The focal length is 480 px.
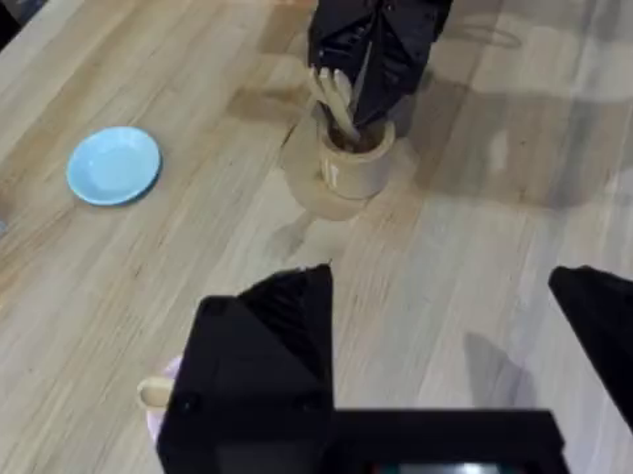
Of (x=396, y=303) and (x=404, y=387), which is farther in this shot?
(x=396, y=303)

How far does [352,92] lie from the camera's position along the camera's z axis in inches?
13.77

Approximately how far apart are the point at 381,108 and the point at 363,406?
0.695 feet

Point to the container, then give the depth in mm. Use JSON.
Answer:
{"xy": [351, 161], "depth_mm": 356}

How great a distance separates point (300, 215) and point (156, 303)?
0.438 feet

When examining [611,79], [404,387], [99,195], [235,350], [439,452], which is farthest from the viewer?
[611,79]

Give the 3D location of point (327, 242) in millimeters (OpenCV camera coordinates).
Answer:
(9, 5, 392)

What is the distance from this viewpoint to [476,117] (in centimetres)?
43.7

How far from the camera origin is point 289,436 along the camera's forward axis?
9.9 centimetres

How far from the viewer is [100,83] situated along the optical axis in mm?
477

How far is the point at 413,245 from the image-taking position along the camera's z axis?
387mm

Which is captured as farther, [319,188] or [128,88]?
[128,88]

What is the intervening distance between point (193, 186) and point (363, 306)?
18.1cm

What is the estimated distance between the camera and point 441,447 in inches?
3.49

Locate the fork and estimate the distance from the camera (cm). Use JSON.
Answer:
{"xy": [336, 96], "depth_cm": 34.4}

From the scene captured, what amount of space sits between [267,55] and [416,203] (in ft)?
0.711

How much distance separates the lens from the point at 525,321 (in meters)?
0.355

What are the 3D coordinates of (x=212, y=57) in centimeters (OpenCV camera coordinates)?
(-10.3, -17.9, 48.5)

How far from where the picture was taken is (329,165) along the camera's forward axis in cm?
37.9
